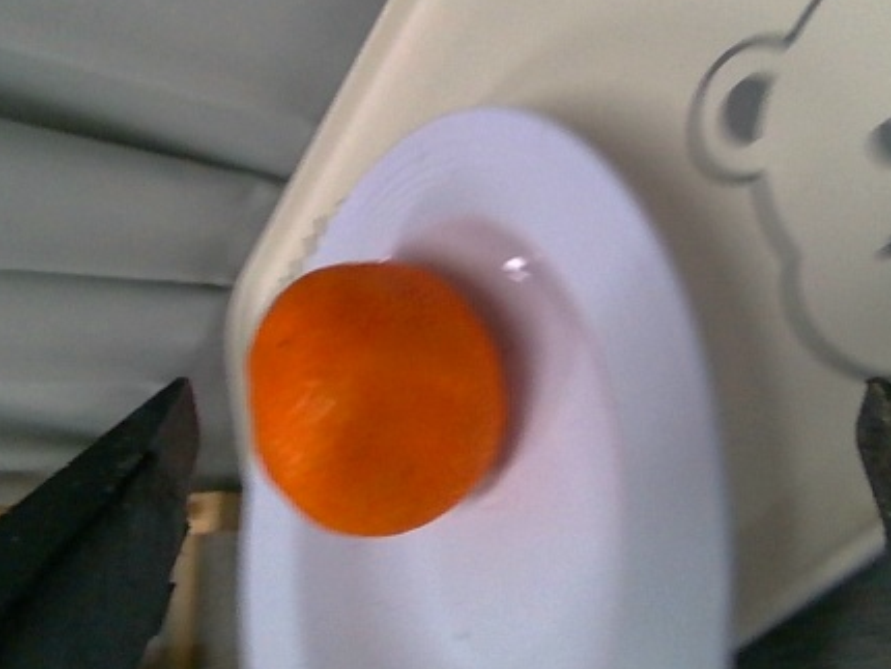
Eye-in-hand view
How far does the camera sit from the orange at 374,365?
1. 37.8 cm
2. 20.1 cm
2. 20.1 cm

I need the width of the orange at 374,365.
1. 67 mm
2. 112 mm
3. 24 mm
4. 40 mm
1. 67 mm

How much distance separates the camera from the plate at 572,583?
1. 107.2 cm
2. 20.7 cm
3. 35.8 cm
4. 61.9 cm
2. 20.7 cm

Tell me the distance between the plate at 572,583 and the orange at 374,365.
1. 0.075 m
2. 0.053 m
1. 0.075 m

